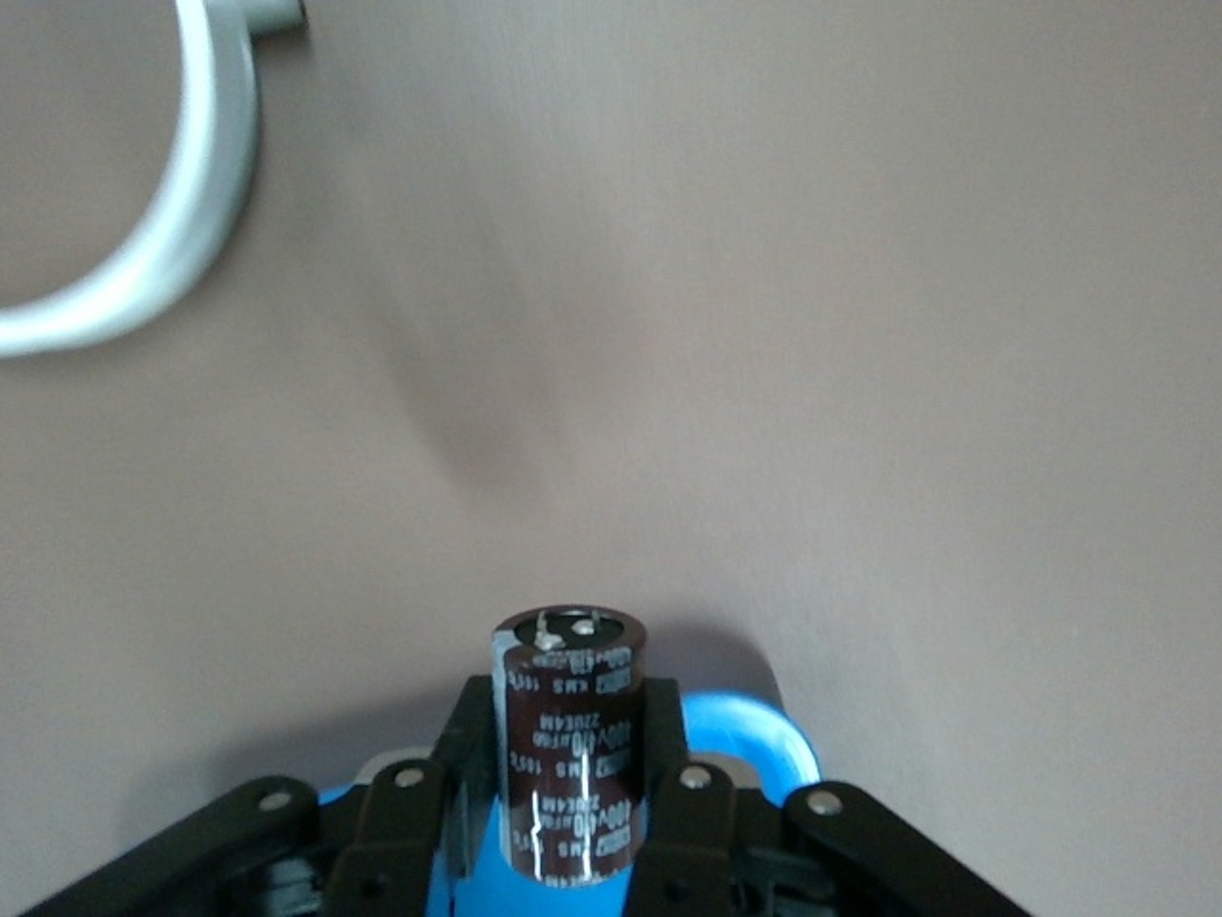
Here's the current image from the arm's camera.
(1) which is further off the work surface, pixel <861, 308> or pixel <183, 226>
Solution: Pixel <183, 226>
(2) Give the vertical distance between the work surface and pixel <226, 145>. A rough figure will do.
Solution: ~15 mm
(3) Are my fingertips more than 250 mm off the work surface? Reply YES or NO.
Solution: NO
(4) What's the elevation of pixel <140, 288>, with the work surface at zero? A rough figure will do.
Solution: ~20 mm
